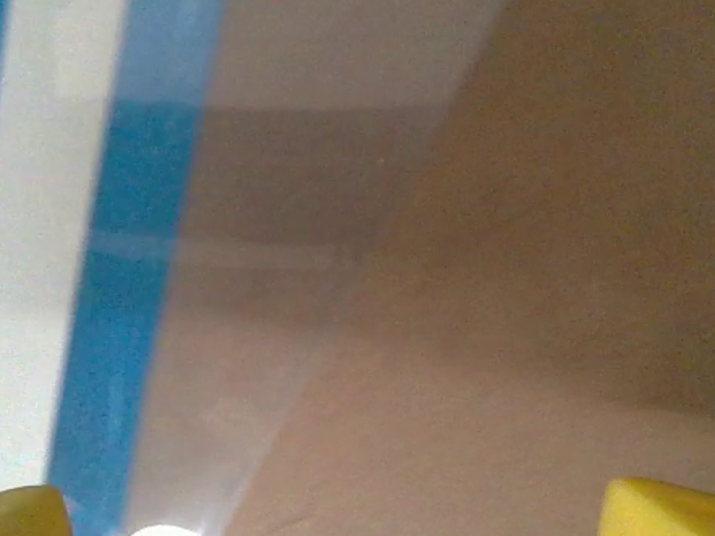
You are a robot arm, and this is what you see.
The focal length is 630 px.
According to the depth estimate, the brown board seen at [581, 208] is 113 mm from the camera.
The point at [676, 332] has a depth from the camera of 113 mm.
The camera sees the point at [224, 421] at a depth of 129 mm.
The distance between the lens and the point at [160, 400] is 131 mm.
